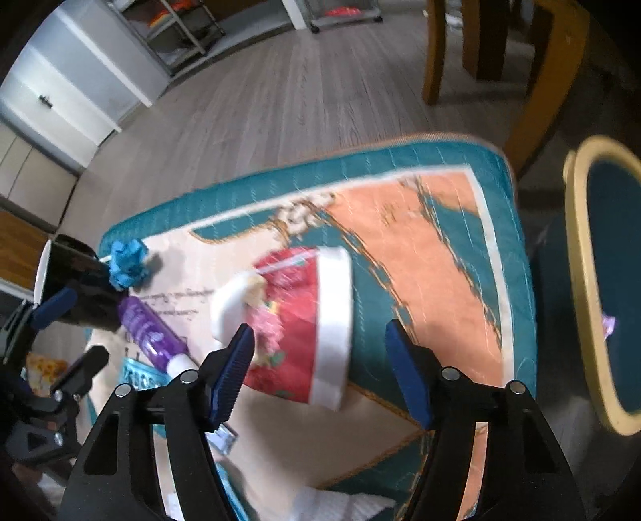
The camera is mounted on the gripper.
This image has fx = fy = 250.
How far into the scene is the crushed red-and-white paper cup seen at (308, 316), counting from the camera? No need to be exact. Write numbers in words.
thirteen centimetres
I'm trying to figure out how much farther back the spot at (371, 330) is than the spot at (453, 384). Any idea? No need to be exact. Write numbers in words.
eight centimetres
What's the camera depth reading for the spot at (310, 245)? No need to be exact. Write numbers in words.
seventeen centimetres
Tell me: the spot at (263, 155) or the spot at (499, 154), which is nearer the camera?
the spot at (499, 154)
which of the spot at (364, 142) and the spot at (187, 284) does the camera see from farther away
the spot at (364, 142)
